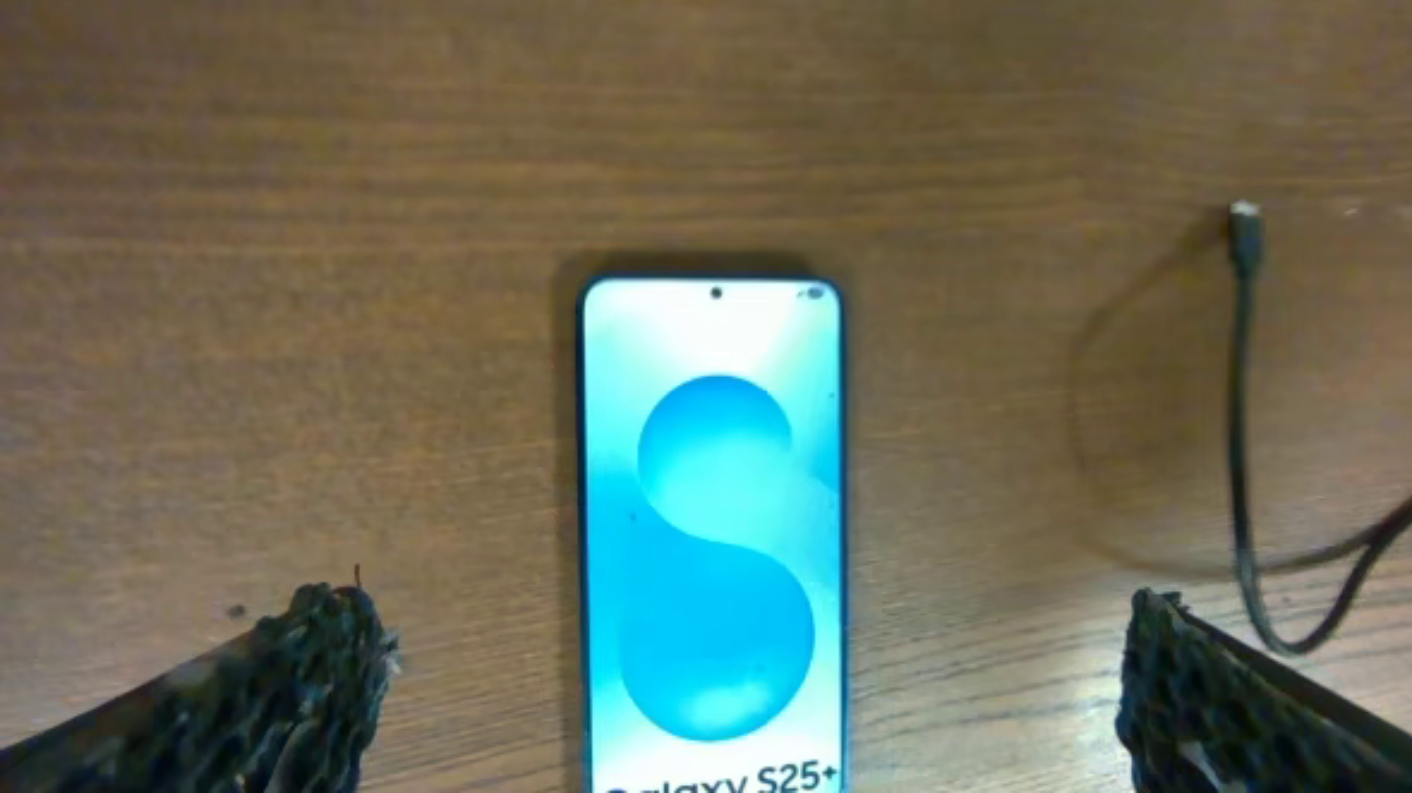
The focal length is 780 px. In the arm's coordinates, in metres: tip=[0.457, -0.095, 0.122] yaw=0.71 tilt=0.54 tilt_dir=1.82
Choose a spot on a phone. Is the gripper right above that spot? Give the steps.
Phone: at (710, 350)
Going straight down, the gripper lands at: (648, 496)
Error right in the picture ≈ 0.017 m
Error up in the picture ≈ 0.040 m
Picture right, in the arm's axes = (cos(yaw), sin(yaw)) = (cos(0.71), sin(0.71)) = (0.758, 0.652)
Picture up, in the arm's axes = (-sin(yaw), cos(yaw)) = (-0.652, 0.758)
Move = error right × picture right + error up × picture up = 0.017 × (0.758, 0.652) + 0.040 × (-0.652, 0.758) = (-0.013, 0.041) m
New position = tip + move = (0.457, -0.095) + (-0.013, 0.041) = (0.444, -0.054) m
Distance to move = √((-0.013)² + 0.041²) = 0.043 m
Lined up (within 0.02 m)? 0.043 ≥ 0.02, so no
